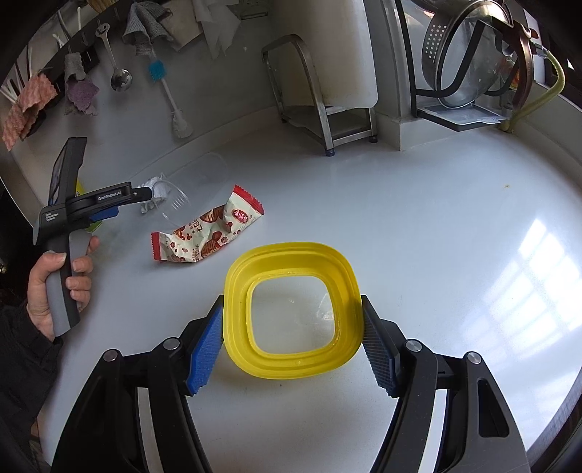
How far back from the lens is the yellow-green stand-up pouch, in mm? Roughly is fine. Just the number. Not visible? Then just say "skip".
skip
Taking depth into account, what's the distance between the spot at column 227, row 311 and the crinkled red-and-white snack wrapper located at column 209, row 233, in mm? Roughly is fine. Just the number. Not visible? Then just say "skip".
121
glossy white countertop visible?
yes
Work out how far the spot at column 463, row 297 is from the camera's viewpoint. In mm, please. Roughly is fine. Just the number.
118
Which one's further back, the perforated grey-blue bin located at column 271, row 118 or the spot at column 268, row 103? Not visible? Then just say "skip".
skip
Depth estimate for the spot at column 235, row 275, please. In mm, please. Roughly is fine. Just the number.
116
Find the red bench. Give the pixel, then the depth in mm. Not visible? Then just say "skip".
skip
